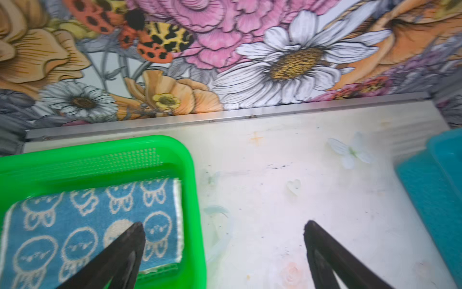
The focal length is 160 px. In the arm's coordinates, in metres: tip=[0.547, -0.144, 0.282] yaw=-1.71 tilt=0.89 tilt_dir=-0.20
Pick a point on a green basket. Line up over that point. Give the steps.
Green basket: at (105, 164)
Spot straight below the gripper: (214, 222)
Error right in the image ≈ -0.206 m
Error up in the image ≈ 0.095 m
Image right, in the arm's axes = (cos(yaw), sin(yaw)) = (cos(-1.71), sin(-1.71)) = (-0.139, -0.990)
Image up, in the arm's axes = (-sin(yaw), cos(yaw)) = (0.990, -0.139)
Move = error right × image right + error up × image up = -0.206 × (-0.139, -0.990) + 0.095 × (0.990, -0.139) = (0.123, 0.191) m
Target = tip + move = (0.547, -0.144) + (0.123, 0.191) = (0.670, 0.047) m
Length of the move = √(0.123² + 0.191²) = 0.227 m
Lined up already (within 0.02 m)? 0.227 ≥ 0.02, so no
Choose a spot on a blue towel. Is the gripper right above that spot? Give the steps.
Blue towel: at (58, 229)
Spot straight below the gripper: (214, 222)
Error right in the image ≈ -0.255 m
Error up in the image ≈ -0.006 m
Image right, in the arm's axes = (cos(yaw), sin(yaw)) = (cos(-1.71), sin(-1.71)) = (-0.139, -0.990)
Image up, in the arm's axes = (-sin(yaw), cos(yaw)) = (0.990, -0.139)
Move = error right × image right + error up × image up = -0.255 × (-0.139, -0.990) + (-0.006) × (0.990, -0.139) = (0.030, 0.253) m
Target = tip + move = (0.547, -0.144) + (0.030, 0.253) = (0.577, 0.109) m
Length of the move = √(0.030² + 0.253²) = 0.255 m
Lined up (within 0.02 m)? 0.255 ≥ 0.02, so no
